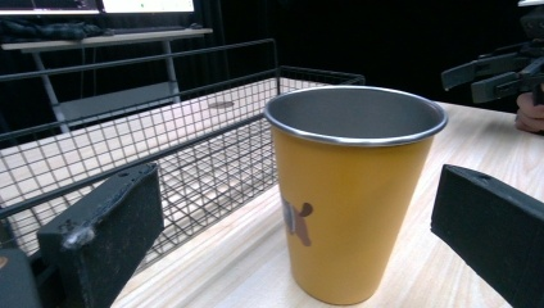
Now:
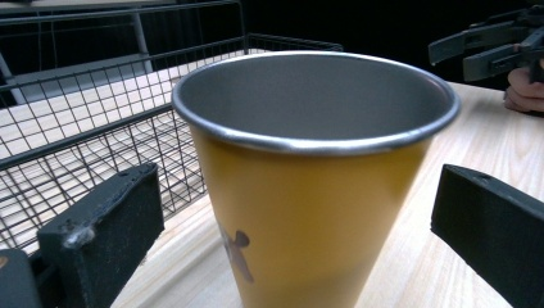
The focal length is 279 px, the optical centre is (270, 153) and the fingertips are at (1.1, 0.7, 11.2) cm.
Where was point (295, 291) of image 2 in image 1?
[341, 250]
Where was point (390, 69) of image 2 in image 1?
[400, 97]
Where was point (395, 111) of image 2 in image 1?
[407, 126]
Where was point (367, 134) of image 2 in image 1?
[387, 135]
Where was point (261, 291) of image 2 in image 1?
[315, 253]
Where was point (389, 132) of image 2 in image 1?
[401, 135]
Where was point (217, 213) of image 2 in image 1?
[286, 193]
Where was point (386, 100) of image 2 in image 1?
[399, 119]
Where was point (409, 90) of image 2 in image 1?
[414, 110]
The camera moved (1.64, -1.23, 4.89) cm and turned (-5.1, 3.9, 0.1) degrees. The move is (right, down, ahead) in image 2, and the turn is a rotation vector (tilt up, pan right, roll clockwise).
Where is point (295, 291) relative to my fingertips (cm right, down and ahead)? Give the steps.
In image 1: (341, 250)
Lens distortion: small
With the camera's turn undone = (341, 250) rotated by (5.1, -3.9, -0.1) degrees = (320, 222)
Parallax in y = 222 - 291 = -69 px
Pixels from centre = 222 - 153 = 69 px
Depth = (focal length * move down - pixels from centre * move ahead) / parallax = (279 * (-1.23) - 69 * 4.89) / (-69) = (-343.17 - 337.41) / (-69) = -680.58 / (-69) = 9.9 cm
Right of the camera = (x - centre x) * depth / focal length = (295 - 270) * 9.9 / 279 = 0.9 cm
Down from the camera = (y - centre y) * depth / focal length = (291 - 153) * 9.9 / 279 = 4.9 cm
From the fingertips = (right, down, depth) - fingertips = (0.9, 4.9, 9.9) - (1.1, 0.7, 11.2) = (-0.2, 4.2, -1.3) cm
Would the fingertips close on that exact spot? no
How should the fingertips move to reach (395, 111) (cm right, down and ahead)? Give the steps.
In image 1: (407, 126)
Lens distortion: small
With the camera's turn undone = (407, 126) rotated by (5.1, -3.9, -0.1) degrees = (386, 102)
Parallax in x = 386 - 395 = -9 px, too small to triangulate
Depth: about 10.5 cm
Right of the camera = (x - centre x) * depth / focal length = (395 - 270) * 10.5 / 279 = 4.7 cm
Down from the camera = (y - centre y) * depth / focal length = (111 - 153) * 10.5 / 279 = -1.6 cm
From the fingertips = (right, down, depth) - fingertips = (4.7, -1.6, 10.5) - (1.1, 0.7, 11.2) = (3.6, -2.3, -0.7) cm
Would the fingertips close on that exact spot? no
